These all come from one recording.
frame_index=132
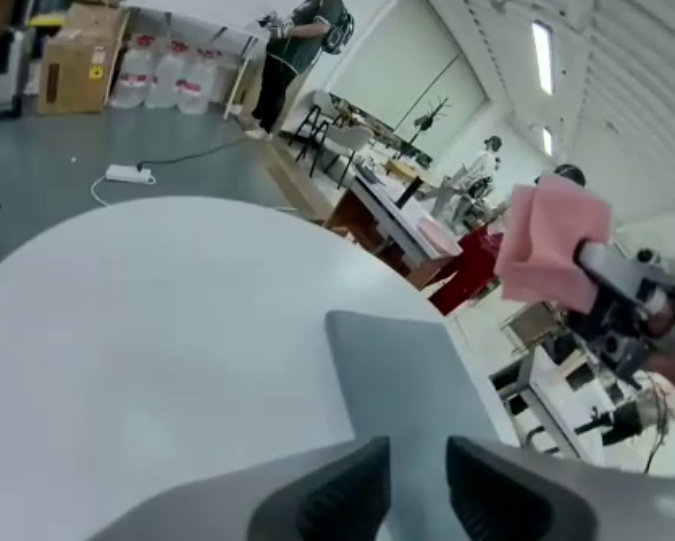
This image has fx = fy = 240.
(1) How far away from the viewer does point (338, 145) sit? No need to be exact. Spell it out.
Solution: Ninety-eight inches.
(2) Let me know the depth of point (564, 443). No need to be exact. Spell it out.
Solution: Twenty-three inches.
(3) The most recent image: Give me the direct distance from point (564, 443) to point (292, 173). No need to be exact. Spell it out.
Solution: One hundred ten inches.
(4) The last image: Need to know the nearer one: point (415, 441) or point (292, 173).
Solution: Point (415, 441).
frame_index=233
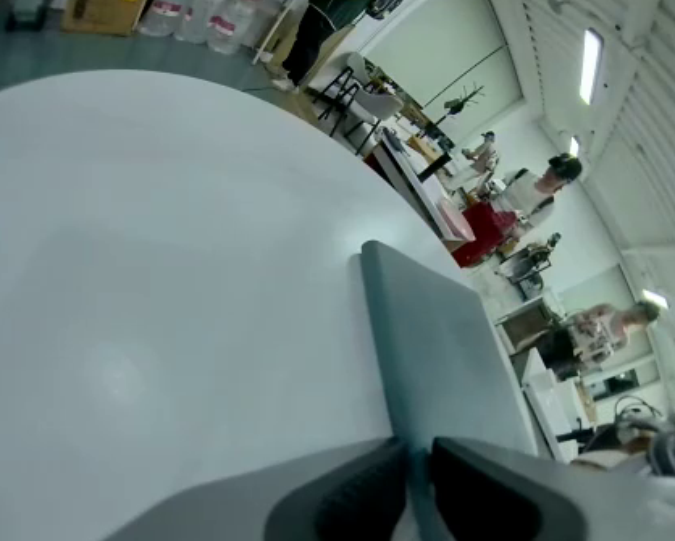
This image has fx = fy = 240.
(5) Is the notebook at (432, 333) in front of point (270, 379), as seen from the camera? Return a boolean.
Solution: False
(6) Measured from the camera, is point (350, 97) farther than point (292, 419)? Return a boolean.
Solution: True
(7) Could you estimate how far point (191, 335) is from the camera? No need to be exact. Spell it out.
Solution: Three inches.
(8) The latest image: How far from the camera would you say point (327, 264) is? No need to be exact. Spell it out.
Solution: Six inches.
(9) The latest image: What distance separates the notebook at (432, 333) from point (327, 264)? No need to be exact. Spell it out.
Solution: Three inches.
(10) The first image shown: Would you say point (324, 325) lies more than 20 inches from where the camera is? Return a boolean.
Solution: False
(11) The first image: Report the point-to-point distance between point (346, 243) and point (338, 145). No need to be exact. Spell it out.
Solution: Ninety-seven inches.
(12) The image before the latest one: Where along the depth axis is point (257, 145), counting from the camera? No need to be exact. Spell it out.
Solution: Eighty-nine inches.
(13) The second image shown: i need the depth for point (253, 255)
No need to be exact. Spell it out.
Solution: Four inches.
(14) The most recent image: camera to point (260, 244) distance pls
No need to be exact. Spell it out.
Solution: Five inches.
